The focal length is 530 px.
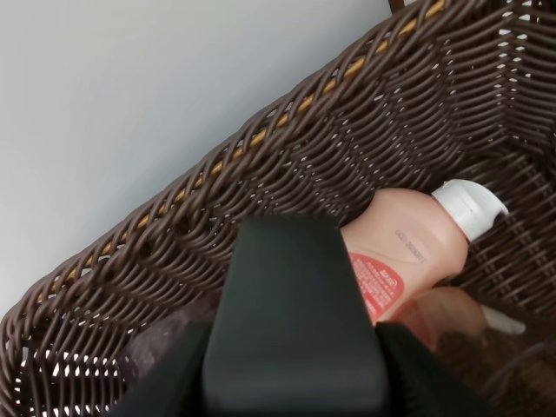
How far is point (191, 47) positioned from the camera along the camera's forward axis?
27.2 centimetres

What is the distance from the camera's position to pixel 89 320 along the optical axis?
0.845 feet

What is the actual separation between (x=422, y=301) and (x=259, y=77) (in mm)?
146

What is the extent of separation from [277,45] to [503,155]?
0.127 m

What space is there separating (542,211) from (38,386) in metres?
0.246

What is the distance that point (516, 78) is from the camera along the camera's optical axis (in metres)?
0.223

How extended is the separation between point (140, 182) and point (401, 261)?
155mm

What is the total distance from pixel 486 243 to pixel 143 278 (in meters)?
0.162

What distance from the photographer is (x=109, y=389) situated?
0.896 ft

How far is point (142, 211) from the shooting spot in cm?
22.7

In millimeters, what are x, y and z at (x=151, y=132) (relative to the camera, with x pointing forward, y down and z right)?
(290, -41, -69)

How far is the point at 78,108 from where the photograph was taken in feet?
0.900

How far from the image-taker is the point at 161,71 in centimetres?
27.5

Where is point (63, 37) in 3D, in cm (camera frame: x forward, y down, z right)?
(25.7, -8.1, -10.3)

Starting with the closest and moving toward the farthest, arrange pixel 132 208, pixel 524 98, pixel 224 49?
pixel 524 98, pixel 224 49, pixel 132 208

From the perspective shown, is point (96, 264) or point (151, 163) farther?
point (151, 163)

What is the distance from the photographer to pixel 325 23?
0.927 feet

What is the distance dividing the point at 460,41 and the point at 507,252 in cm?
10.2

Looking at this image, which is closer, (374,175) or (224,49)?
(374,175)

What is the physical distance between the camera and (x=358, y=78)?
201mm

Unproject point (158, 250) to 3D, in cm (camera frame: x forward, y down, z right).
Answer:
(23.4, 1.9, -5.3)

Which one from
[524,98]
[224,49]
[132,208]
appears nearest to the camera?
[524,98]
